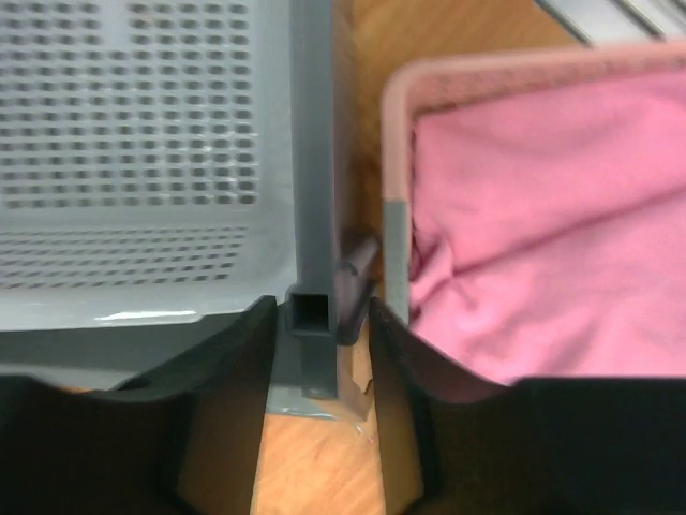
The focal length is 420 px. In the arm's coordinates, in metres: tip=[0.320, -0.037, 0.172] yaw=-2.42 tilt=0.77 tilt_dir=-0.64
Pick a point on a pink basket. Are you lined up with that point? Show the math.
Pink basket: pixel (436, 85)
Where the gripper would land if lowered straight down: (321, 309)
Gap right in the picture ≈ 0.040 m
Gap up in the picture ≈ 0.098 m
Picture right, in the arm's axes = (cos(yaw), sin(yaw)) = (cos(-2.42), sin(-2.42)) = (-0.751, -0.661)
Picture up, in the arm's axes = (-sin(yaw), cos(yaw)) = (0.661, -0.751)
Move = gap right × picture right + gap up × picture up = 0.040 × (-0.751, -0.661) + 0.098 × (0.661, -0.751) = (0.035, -0.100) m
Goal = tip + move = (0.320, -0.037) + (0.035, -0.100) = (0.355, -0.137) m
Length of the move = √(0.035² + (-0.100)²) = 0.106 m
Lined up (within 0.02 m)? 0.106 ≥ 0.02, so no
